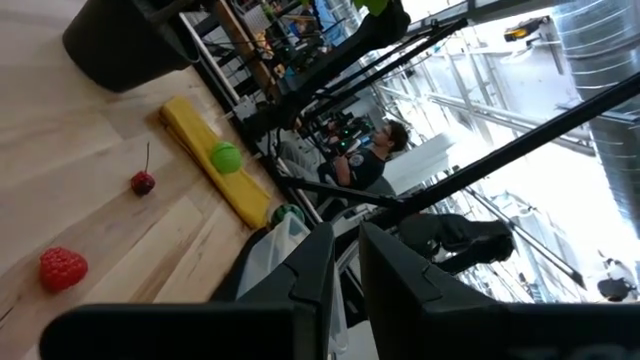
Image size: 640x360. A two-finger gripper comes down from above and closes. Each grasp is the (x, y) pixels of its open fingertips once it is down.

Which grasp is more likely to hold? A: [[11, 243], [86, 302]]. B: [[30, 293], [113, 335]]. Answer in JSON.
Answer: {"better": "A", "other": "slips"}

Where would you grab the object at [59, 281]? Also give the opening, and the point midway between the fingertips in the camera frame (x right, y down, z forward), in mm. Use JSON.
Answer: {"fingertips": [[6, 248], [92, 297]], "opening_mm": 59, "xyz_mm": [-176, 60, 210]}

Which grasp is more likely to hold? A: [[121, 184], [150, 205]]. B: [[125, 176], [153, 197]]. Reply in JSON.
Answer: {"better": "B", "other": "slips"}

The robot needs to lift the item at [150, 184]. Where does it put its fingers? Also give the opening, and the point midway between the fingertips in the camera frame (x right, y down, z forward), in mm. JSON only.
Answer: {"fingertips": [[132, 158], [146, 214]], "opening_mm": 68, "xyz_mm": [-188, 2, 332]}

